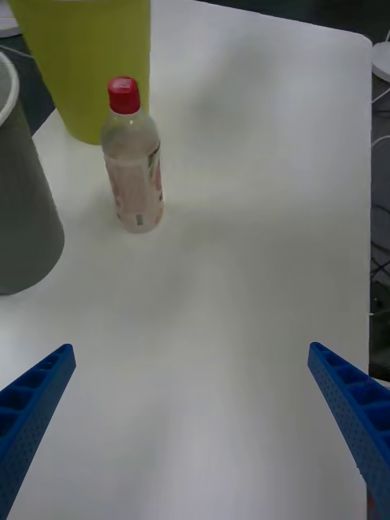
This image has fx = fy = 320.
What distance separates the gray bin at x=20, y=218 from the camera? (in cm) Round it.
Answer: 34 centimetres
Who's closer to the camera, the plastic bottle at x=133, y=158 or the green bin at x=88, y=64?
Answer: The plastic bottle
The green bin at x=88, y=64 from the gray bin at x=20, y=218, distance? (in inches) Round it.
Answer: 10 inches
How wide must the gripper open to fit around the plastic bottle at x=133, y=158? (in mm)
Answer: 65 millimetres
